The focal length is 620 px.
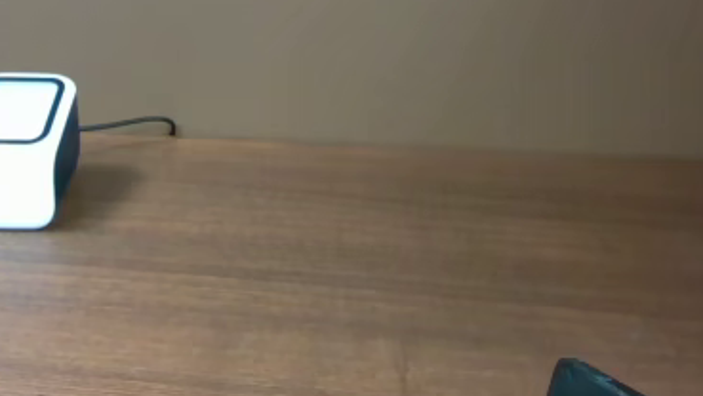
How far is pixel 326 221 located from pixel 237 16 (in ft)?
0.72

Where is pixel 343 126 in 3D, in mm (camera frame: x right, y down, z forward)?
(-10, -73, 634)

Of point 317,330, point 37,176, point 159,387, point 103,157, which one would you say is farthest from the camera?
point 103,157

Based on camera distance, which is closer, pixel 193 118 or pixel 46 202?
pixel 46 202

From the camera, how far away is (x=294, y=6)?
56.7cm

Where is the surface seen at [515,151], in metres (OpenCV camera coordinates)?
(0.161, -0.048, 0.657)

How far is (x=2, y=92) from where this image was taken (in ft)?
1.52

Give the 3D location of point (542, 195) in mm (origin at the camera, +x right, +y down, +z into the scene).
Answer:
(163, -4, 576)

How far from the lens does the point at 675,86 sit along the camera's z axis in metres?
0.64

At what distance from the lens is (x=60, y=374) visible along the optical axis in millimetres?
325

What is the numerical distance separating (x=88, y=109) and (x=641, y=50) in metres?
0.54

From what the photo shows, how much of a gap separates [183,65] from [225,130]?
0.263 feet

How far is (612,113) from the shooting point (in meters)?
0.65

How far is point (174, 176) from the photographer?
1.781 feet

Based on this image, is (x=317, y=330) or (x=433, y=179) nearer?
(x=317, y=330)

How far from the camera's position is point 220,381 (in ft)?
1.11

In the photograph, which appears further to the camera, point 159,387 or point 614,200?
point 614,200

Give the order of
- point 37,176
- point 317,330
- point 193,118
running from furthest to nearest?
point 193,118 > point 37,176 > point 317,330

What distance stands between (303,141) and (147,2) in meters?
0.21

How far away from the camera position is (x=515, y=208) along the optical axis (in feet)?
1.80

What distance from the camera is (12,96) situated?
1.518 ft

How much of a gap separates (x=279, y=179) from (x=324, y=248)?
0.373 ft

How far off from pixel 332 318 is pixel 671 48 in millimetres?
435
